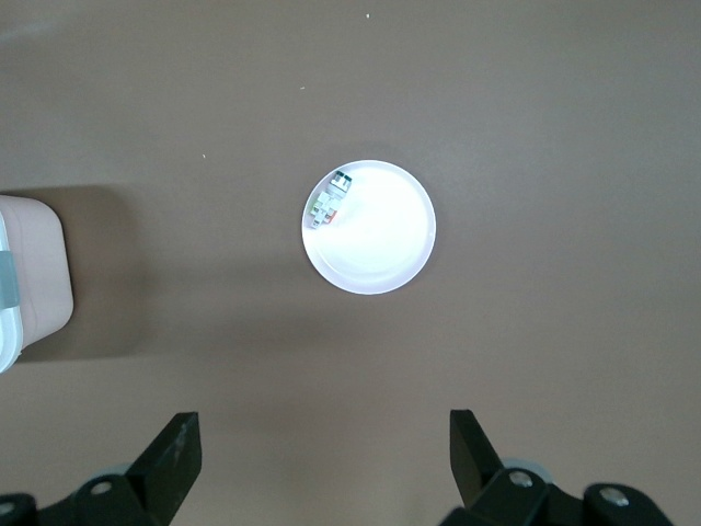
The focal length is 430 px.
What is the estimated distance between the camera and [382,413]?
63.4cm

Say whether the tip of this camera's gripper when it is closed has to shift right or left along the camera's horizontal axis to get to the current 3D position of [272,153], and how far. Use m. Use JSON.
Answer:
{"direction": "left", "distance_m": 0.102}

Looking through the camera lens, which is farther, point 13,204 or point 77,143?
point 77,143

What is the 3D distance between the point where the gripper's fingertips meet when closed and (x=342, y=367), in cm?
47.3

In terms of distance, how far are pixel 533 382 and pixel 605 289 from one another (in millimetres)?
168

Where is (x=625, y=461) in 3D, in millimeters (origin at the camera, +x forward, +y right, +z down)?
(631, 410, 296)

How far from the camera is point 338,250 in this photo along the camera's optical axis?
60.4 centimetres

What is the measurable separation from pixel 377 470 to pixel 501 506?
611mm

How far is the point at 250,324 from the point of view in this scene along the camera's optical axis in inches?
24.59

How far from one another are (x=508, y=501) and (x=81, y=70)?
0.720 m

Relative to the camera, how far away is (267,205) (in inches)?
23.70

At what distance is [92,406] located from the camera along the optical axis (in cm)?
64.9

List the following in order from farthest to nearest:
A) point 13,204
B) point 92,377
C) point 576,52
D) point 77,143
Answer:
1. point 92,377
2. point 77,143
3. point 576,52
4. point 13,204

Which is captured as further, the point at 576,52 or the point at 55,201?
the point at 55,201

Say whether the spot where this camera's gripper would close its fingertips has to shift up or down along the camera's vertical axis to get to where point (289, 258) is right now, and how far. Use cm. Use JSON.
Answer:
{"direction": "up", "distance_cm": 6.9}

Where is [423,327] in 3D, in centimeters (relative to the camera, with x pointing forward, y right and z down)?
(61.6, 10.2, 9.0)

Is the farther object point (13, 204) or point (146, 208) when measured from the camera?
point (146, 208)

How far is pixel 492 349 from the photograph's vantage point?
2.022 feet

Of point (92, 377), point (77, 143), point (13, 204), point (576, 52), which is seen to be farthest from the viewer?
point (92, 377)

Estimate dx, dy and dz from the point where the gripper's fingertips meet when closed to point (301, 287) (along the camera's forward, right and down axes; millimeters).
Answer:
(451, -63, -27)

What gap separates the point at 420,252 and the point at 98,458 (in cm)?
59.4

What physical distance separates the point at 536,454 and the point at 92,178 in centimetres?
77.0

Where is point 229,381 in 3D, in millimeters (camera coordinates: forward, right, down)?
(636, -186, 176)

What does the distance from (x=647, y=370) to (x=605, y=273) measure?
16.1cm

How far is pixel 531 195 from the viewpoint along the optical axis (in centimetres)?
58.7

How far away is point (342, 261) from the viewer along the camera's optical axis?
606 millimetres

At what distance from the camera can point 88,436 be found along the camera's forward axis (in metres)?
0.656
